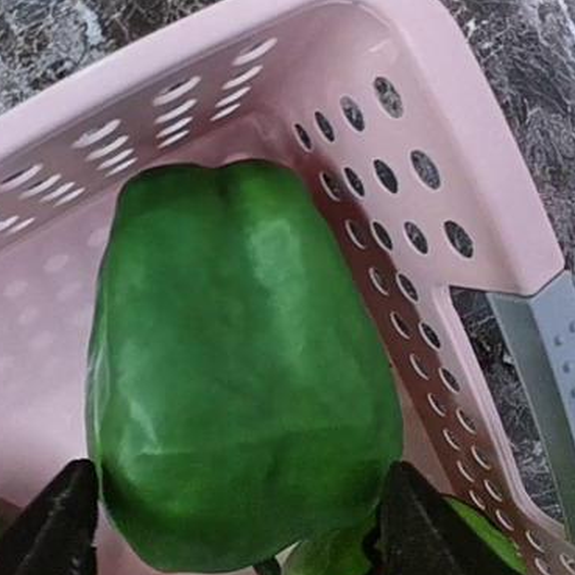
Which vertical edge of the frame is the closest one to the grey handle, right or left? right
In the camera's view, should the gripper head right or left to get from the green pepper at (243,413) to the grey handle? right
